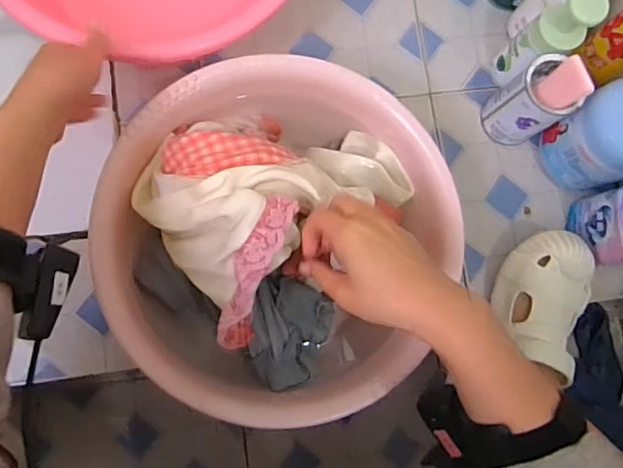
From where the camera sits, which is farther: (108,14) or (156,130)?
(108,14)

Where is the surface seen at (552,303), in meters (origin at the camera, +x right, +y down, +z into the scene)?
(0.271, 0.078, 0.602)

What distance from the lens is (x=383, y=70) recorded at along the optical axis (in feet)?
2.249

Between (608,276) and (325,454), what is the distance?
0.455m

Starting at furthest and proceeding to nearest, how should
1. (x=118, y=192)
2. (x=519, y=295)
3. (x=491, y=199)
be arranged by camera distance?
(x=491, y=199)
(x=519, y=295)
(x=118, y=192)

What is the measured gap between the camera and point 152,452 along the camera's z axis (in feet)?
2.349

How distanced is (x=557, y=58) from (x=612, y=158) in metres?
0.127

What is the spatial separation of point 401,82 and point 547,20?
176 millimetres

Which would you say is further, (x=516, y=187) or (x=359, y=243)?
(x=516, y=187)

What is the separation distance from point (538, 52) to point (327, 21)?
0.851 ft

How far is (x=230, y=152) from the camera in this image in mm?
461

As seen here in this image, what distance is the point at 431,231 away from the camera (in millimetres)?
538

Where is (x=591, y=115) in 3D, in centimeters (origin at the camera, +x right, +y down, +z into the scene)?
(30.8, -13.1, 59.1)

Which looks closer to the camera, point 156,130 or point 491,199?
point 156,130

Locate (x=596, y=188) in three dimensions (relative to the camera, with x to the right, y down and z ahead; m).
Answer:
(0.348, -0.056, 0.657)

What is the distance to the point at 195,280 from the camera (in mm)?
478

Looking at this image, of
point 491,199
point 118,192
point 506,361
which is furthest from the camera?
point 491,199

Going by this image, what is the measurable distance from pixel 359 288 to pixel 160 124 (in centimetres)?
27.5

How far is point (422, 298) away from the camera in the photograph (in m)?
0.378

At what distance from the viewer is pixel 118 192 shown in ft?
1.624

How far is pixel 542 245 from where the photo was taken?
60.9cm

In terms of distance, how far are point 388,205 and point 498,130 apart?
0.207 meters

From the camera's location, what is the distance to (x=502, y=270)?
639mm
